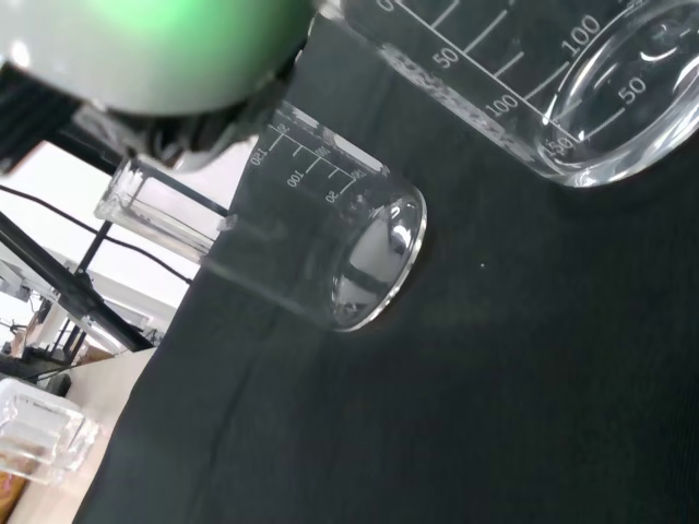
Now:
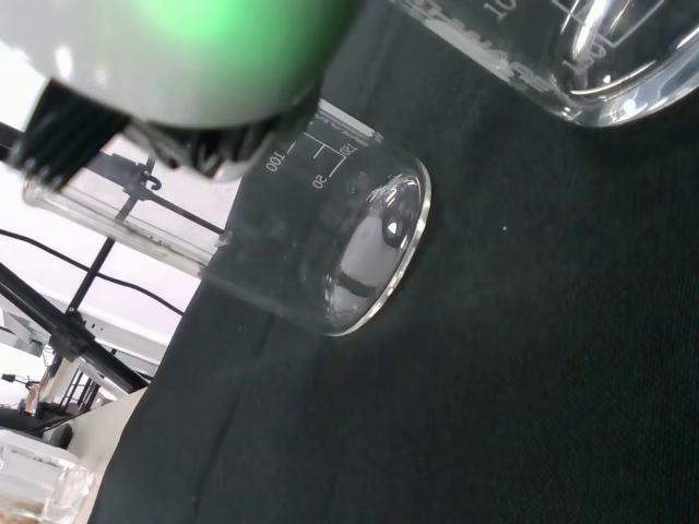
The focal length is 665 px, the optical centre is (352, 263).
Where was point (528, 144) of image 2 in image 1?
[509, 193]
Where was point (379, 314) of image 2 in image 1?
[378, 319]
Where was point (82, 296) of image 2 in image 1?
[90, 258]
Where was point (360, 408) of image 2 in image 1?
[359, 398]
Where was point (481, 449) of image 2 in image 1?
[454, 443]
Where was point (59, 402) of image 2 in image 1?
[45, 347]
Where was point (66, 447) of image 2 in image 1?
[64, 395]
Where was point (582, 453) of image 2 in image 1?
[527, 455]
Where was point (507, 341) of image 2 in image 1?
[480, 360]
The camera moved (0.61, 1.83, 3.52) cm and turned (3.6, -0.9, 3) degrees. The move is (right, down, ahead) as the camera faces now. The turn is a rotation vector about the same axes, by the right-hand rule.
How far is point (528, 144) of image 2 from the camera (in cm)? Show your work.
In image 1: (509, 193)
Lens distortion: small
Corrected for the turn = (509, 193) rotated by (-3.6, 0.9, -3) degrees = (516, 226)
Disparity in y = 226 − 144 = 82 px
Pixels from centre = 226 − 263 = -37 px
Depth = (focal length × move down − pixels from centre × move ahead) ÷ disparity = (665 × 1.83 − (-37) × 3.52) ÷ 82 = (1216.95 − (-130.24)) ÷ 82 = 1347.19 ÷ 82 = 16.4 cm
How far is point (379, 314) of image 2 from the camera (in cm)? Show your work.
In image 1: (378, 319)
Lens distortion: small
Corrected for the turn = (378, 319) rotated by (-3.6, 0.9, -3) degrees = (393, 360)
Disparity in y = 360 − 314 = 46 px
Pixels from centre = 360 − 263 = 97 px
Depth = (focal length × move down − pixels from centre × move ahead) ÷ disparity = (665 × 1.83 − 97 × 3.52) ÷ 46 = (1216.95 − 341.44) ÷ 46 = 875.51 ÷ 46 = 19.0 cm
